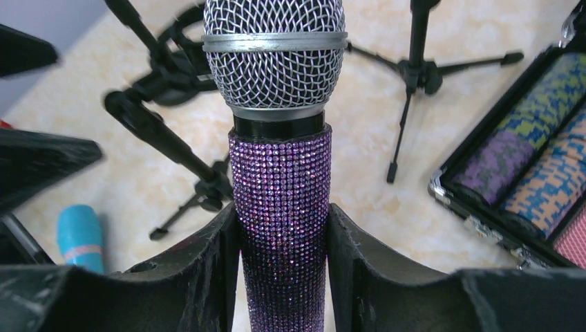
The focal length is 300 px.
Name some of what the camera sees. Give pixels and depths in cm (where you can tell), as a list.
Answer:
- silver mesh grille (273, 48)
- purple glitter microphone (280, 173): 10.3 cm

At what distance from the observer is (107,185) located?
419 millimetres

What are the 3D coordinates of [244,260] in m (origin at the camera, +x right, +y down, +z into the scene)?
(-0.020, 0.039, 0.125)

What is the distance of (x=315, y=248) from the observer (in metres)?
0.12

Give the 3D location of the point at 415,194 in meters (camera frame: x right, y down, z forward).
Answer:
(0.127, 0.028, 0.309)

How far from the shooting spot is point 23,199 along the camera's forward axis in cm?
12.7

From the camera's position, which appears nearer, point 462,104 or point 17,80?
point 462,104

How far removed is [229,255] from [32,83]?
696 mm

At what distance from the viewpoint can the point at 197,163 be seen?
0.871 ft

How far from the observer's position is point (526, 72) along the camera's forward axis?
0.30 metres

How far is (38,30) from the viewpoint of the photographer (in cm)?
57.8

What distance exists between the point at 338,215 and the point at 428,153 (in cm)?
24.1

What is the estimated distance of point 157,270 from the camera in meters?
0.07

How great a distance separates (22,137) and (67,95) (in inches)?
20.75

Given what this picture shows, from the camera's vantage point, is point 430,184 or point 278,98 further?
point 430,184

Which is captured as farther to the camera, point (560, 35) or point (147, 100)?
point (560, 35)

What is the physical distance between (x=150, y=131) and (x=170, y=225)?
19.2cm

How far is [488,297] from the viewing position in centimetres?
3.3
